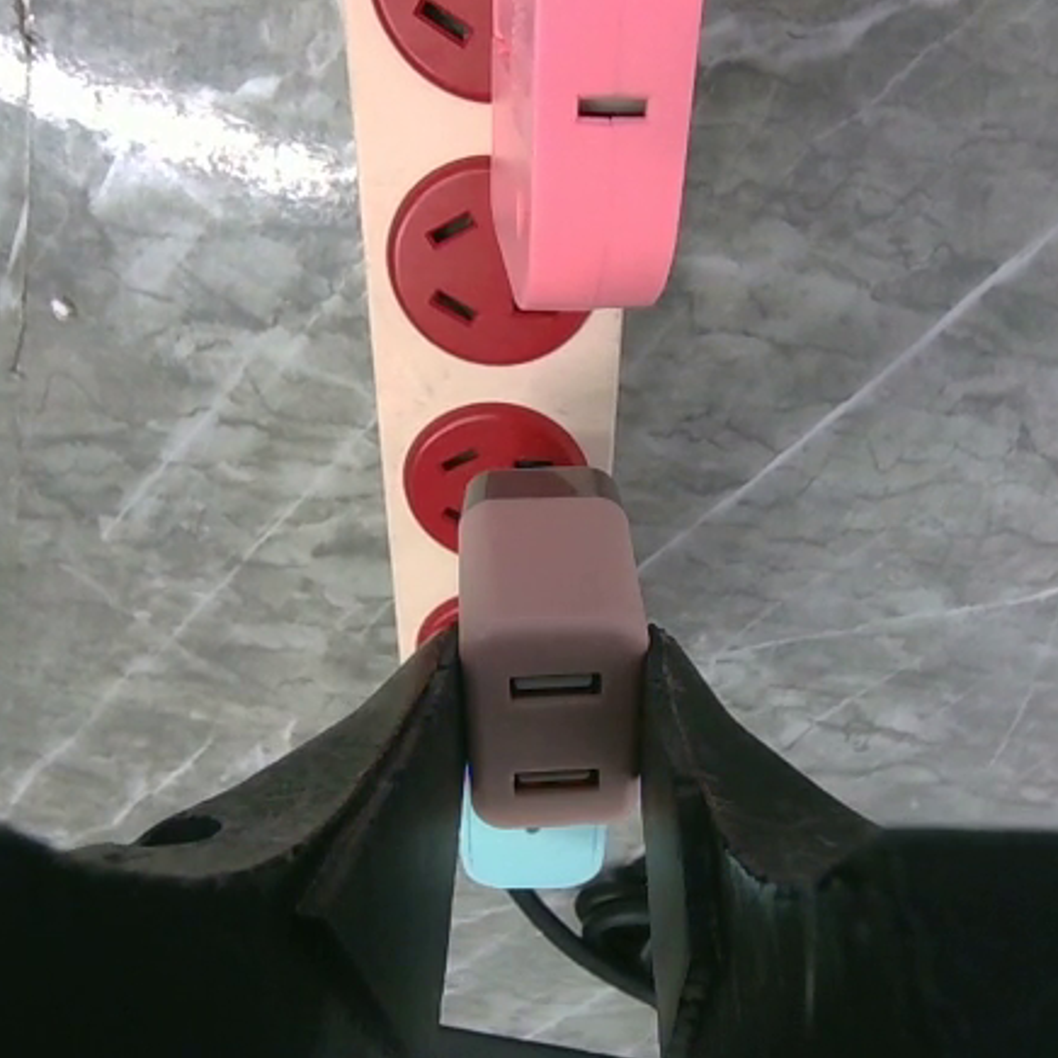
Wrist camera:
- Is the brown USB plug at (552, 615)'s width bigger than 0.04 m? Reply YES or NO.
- NO.
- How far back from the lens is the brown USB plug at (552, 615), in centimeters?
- 12.8 cm.
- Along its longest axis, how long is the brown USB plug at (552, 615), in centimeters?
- 5.6 cm.
